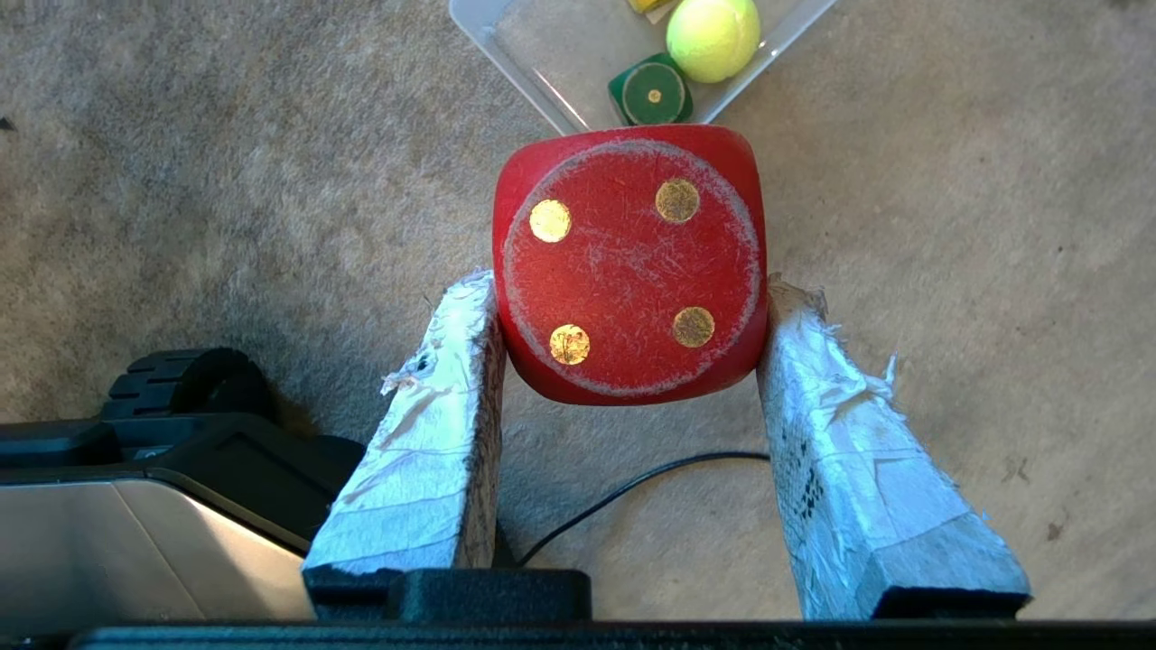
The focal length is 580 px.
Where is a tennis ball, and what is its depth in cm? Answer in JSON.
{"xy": [712, 30], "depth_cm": 39.5}
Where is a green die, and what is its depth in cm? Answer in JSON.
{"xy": [647, 88], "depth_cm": 41.3}
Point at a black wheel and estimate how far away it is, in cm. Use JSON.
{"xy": [178, 382], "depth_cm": 42.7}
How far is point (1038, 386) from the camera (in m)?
0.532
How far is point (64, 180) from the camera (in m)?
0.489
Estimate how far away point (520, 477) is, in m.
0.560
